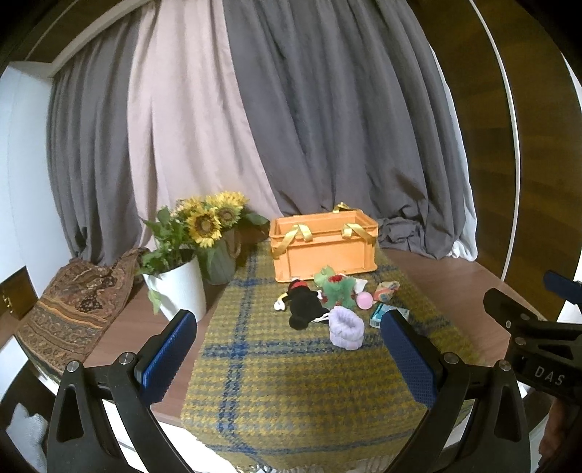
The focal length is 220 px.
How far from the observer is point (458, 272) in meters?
0.53

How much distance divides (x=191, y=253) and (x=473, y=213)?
0.85 metres

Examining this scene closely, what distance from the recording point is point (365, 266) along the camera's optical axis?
0.60m

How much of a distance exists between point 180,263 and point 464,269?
80.4 cm

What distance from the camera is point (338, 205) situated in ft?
2.33

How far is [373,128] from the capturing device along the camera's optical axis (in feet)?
2.07

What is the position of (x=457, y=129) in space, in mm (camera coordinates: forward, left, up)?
(500, -554, 387)

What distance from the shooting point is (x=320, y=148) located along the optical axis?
65.8 centimetres

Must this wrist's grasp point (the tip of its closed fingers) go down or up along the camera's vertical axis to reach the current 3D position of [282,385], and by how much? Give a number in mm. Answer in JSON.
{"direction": "down", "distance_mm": 183}

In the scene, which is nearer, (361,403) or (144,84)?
(361,403)

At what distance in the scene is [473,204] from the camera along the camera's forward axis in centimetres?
53.7

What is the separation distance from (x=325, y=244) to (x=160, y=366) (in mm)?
532

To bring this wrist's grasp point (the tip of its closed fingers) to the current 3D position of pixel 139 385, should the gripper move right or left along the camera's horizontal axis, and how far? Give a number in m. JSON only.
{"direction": "left", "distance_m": 0.052}

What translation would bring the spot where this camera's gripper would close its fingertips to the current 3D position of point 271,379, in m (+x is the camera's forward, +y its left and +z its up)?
(0.188, 0.027, -0.180)

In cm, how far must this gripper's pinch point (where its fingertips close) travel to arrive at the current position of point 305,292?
34.2

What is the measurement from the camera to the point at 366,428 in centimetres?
21.6

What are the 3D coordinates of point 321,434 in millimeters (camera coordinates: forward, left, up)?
(220, -44, -252)

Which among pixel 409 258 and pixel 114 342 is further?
pixel 409 258

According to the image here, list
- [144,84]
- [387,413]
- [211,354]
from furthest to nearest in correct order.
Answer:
[144,84], [211,354], [387,413]

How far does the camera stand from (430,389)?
56 mm

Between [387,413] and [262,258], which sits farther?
[262,258]

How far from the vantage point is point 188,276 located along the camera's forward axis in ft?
1.47

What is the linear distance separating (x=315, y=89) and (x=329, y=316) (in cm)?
65.7

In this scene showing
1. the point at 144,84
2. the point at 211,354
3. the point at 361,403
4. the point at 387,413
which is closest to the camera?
the point at 387,413

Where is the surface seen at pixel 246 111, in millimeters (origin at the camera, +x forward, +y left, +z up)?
(648, 141, 458)

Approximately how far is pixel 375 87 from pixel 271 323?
0.74 m

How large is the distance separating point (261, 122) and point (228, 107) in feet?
0.44
